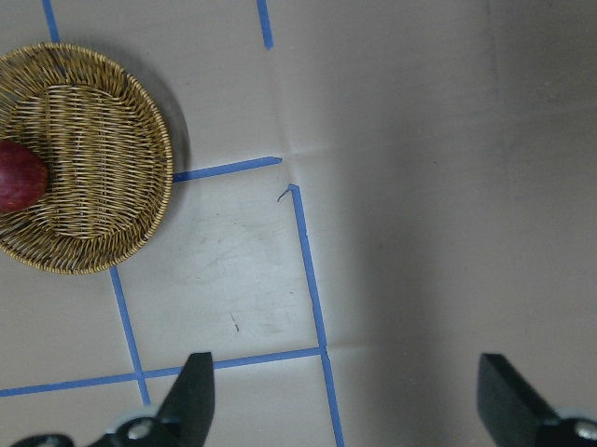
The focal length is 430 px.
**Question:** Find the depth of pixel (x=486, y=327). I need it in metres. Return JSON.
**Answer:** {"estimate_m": 0.507}

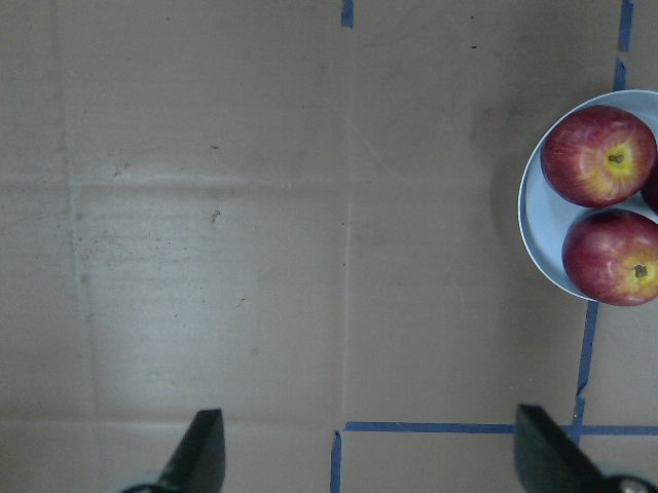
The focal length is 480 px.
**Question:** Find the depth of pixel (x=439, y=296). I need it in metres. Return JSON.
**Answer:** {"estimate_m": 0.445}

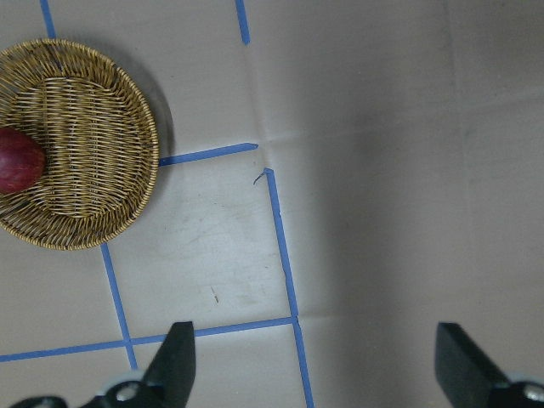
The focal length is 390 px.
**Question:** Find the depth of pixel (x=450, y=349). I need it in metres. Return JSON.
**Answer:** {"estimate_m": 0.133}

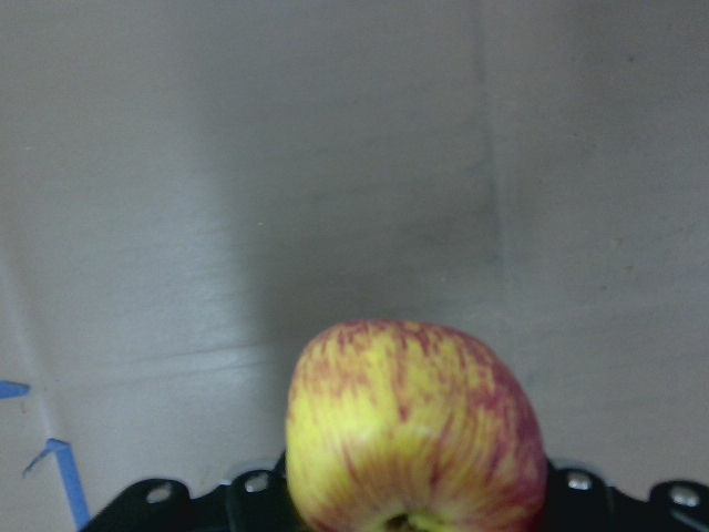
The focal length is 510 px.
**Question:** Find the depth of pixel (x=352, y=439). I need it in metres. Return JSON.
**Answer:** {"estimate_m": 0.094}

